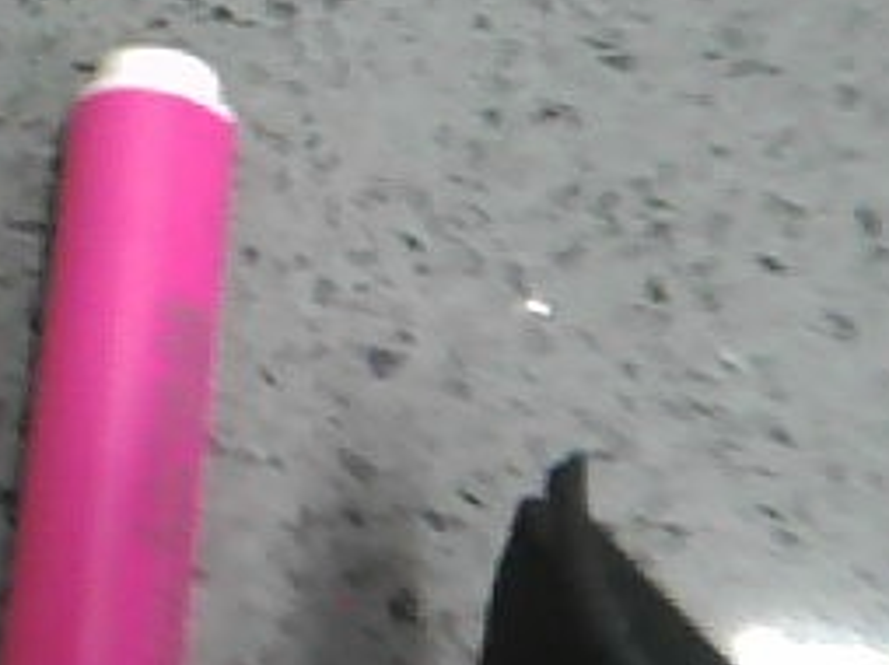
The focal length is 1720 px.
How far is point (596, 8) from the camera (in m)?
0.170
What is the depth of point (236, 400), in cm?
15.9
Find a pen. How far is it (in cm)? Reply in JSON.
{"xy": [113, 512], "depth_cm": 14.4}
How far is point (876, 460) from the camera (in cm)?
15.3
